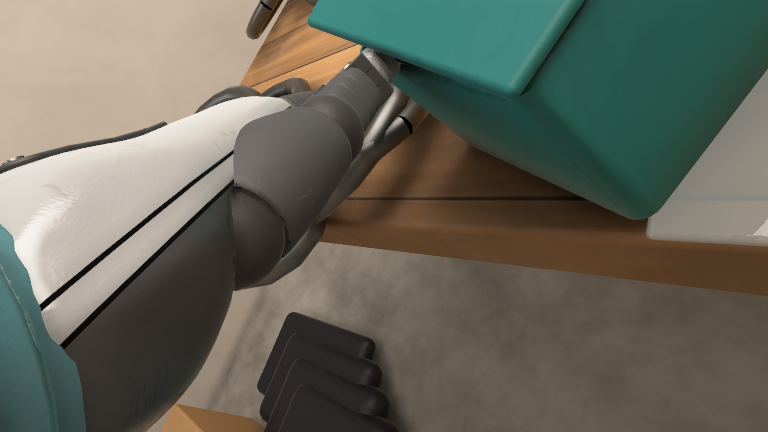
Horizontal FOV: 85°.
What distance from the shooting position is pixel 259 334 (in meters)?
1.705

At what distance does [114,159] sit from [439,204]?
0.194 meters

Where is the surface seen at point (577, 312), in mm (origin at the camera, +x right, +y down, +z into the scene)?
(442, 220, 958)

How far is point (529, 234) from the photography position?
7.91 inches

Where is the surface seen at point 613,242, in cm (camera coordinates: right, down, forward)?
(9.6, 1.1, 17.5)

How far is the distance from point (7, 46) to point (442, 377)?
156.3cm

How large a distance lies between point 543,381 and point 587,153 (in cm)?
94.2

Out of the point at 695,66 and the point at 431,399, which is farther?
the point at 431,399

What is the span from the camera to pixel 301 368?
1.309 m

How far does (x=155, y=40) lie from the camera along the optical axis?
1504 millimetres

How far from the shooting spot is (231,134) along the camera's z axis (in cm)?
9.4

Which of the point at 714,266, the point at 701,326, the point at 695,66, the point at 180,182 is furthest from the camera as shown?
the point at 701,326

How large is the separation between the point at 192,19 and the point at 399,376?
1481mm

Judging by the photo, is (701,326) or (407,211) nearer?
(407,211)

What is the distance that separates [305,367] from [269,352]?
366mm

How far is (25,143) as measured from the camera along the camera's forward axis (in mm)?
1264

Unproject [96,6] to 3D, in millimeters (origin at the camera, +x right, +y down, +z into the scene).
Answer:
(-945, -688, 1379)

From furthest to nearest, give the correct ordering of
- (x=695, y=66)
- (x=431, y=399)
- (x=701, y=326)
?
(x=431, y=399), (x=701, y=326), (x=695, y=66)

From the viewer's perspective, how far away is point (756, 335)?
74.6 centimetres

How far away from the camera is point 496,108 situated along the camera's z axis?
129 mm

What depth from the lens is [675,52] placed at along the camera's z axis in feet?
0.408

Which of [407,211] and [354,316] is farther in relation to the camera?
[354,316]

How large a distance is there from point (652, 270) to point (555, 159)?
0.273ft
